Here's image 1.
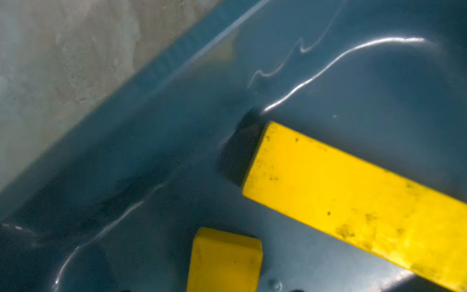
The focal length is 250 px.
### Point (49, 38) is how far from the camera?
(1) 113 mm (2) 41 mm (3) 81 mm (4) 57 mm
(1)

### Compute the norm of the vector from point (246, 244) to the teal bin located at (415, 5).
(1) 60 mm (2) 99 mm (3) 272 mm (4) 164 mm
(2)

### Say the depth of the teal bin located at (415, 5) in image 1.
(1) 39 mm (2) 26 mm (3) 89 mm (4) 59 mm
(3)

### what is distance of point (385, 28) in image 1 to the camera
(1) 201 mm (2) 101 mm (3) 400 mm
(2)

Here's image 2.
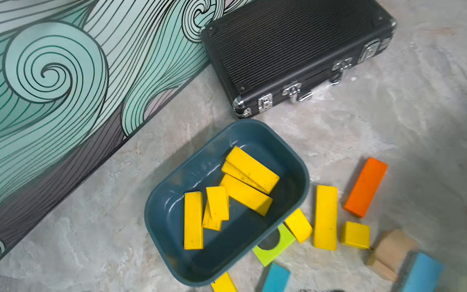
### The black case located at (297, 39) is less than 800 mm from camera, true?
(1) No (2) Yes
(2)

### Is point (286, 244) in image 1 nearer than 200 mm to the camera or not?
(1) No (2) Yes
(2)

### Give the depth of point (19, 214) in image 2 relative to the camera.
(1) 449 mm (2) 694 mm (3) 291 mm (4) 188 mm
(1)

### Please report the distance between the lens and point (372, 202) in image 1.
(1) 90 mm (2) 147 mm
(1)

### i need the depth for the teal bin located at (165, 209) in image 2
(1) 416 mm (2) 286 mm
(1)

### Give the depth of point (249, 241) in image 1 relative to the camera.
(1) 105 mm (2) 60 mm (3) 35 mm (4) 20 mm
(1)

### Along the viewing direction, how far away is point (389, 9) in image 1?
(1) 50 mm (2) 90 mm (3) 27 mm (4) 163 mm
(2)

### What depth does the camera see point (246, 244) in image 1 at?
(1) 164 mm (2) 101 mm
(2)

